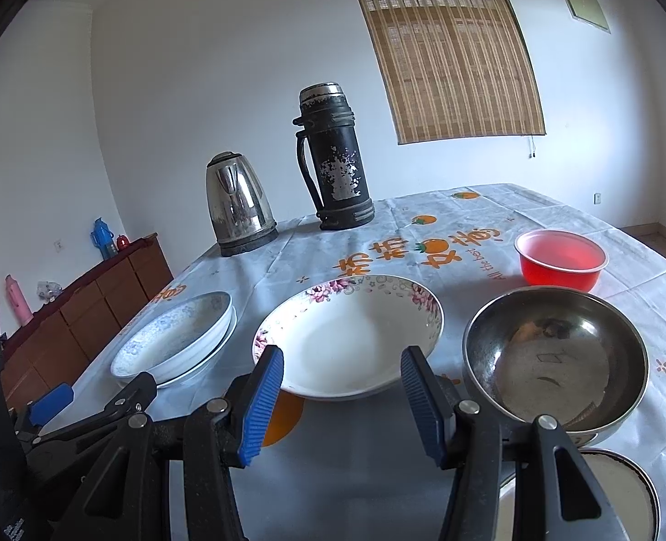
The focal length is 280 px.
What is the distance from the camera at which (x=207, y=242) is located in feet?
7.121

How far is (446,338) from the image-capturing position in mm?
237

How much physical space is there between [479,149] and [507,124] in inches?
12.68

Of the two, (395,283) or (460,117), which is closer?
(395,283)

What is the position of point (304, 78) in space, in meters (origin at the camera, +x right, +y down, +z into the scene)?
(-0.202, -1.291, 1.555)

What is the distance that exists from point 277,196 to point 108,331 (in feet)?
5.308

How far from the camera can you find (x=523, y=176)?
1.637m

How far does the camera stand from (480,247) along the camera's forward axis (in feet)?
1.254

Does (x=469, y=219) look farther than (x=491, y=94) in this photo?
No

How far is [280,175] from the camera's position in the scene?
6.112ft

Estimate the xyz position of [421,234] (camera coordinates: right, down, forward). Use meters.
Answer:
(0.159, -0.065, 0.486)

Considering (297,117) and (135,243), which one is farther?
(135,243)

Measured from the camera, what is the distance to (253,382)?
0.087 meters

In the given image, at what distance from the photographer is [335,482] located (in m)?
0.139

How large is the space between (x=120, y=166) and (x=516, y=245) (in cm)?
292.5

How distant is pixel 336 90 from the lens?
0.520 meters

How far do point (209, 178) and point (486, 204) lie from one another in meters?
0.667

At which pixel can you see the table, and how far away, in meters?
(361, 481), 0.137 meters
